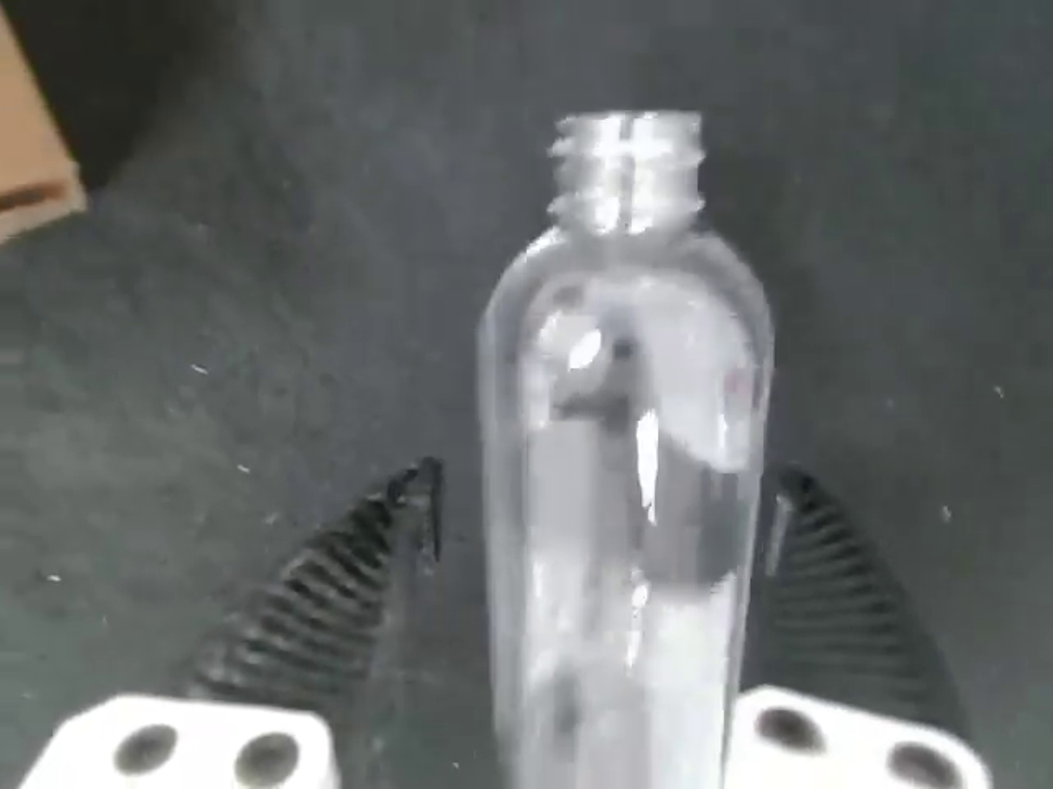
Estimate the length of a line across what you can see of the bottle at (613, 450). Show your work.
True span ≈ 4.9 cm
Edges: (484, 450), (760, 450)
Apparent span = 760 - 484 = 276 px
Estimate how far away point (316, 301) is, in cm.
13.1
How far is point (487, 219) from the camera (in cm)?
12.4
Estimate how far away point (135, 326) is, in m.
0.13
